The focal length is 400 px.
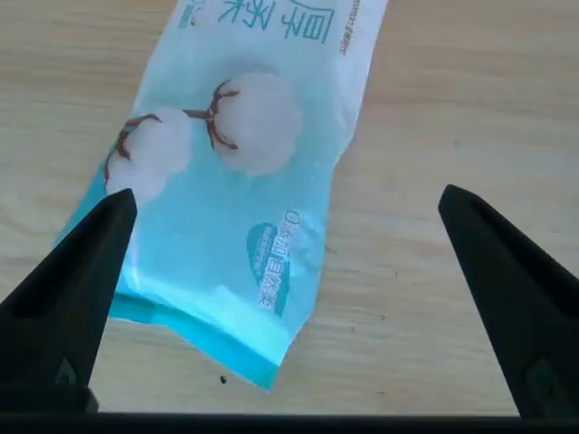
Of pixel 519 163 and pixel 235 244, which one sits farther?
pixel 519 163

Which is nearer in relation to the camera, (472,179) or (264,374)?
(264,374)

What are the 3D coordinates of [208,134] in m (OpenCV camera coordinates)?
(-0.042, -0.042, 0.197)

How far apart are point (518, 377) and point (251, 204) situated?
0.130m

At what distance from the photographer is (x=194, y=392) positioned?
20.2 centimetres

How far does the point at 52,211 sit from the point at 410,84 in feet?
0.815

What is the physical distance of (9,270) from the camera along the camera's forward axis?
0.698ft

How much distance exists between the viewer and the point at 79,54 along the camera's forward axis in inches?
10.51

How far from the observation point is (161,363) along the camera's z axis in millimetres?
205

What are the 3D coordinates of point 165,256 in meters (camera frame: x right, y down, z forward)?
(-0.058, 0.018, 0.180)

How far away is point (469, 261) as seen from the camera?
0.108 m

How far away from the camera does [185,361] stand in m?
0.207

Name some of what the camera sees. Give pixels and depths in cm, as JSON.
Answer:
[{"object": "tissue pack", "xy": [226, 181], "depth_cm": 19.3}]

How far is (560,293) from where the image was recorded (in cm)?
8.5

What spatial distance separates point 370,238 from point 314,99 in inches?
3.45

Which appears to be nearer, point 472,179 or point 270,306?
point 270,306

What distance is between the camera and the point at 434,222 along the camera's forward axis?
244mm

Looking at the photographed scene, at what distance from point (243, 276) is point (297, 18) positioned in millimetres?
146
